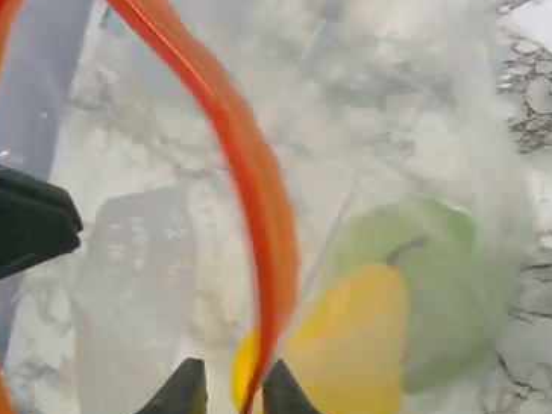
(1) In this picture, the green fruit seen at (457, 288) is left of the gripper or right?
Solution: right
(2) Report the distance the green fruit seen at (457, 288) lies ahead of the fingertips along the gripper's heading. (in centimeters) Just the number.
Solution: 15
